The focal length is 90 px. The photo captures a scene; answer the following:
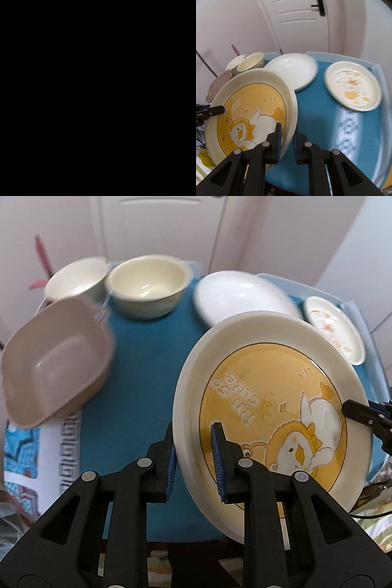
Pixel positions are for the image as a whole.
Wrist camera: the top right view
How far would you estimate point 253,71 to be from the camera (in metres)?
0.155

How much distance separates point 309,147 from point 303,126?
125 millimetres

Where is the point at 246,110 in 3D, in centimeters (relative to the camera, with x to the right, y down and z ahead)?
(-8.8, 2.2, 15.6)

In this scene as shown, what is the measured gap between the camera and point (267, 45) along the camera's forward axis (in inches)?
42.72

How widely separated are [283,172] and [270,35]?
4.722 feet

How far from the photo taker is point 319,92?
23.7 centimetres

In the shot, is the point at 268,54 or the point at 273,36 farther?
the point at 273,36

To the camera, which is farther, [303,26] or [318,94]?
[303,26]

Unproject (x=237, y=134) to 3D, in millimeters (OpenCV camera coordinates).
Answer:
(-105, 69, 141)

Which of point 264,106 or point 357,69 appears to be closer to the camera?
point 264,106

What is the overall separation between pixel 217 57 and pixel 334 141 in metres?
0.921

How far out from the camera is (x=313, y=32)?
36.01 inches

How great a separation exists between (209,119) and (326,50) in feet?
4.316

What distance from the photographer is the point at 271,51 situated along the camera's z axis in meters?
1.207

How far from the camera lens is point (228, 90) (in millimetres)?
162

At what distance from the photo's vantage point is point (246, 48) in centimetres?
79.5

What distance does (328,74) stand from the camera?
0.754 ft
